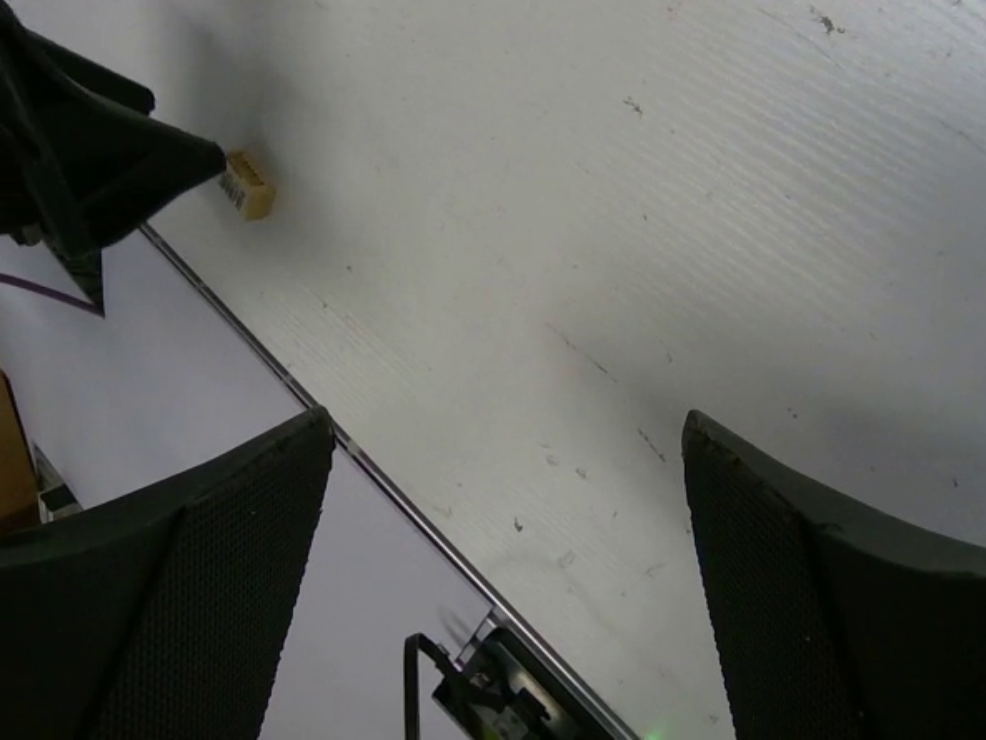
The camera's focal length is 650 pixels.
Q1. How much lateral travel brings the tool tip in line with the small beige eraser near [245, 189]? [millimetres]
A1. 147 mm left

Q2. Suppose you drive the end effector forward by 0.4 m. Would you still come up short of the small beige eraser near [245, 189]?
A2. no

